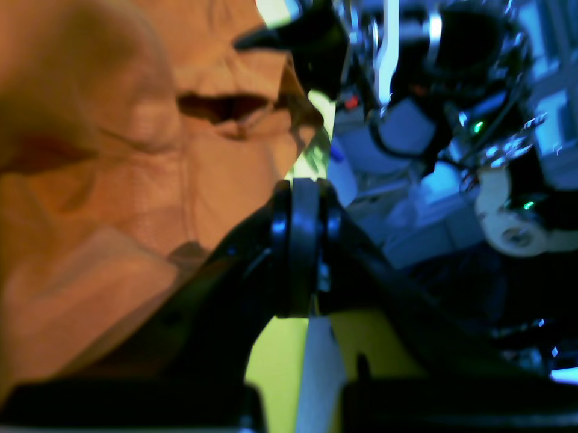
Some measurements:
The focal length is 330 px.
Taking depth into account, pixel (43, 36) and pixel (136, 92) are 0.037 metres apart.
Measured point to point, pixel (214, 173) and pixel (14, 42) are 0.093 metres apart.
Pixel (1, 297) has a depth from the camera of 0.089 metres.
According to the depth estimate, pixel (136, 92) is 0.140 metres from the camera.
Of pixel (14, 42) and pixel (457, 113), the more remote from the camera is pixel (457, 113).
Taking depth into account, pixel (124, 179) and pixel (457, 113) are 0.312 metres apart.
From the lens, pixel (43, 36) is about 0.107 metres away.
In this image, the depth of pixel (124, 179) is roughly 0.133 metres.
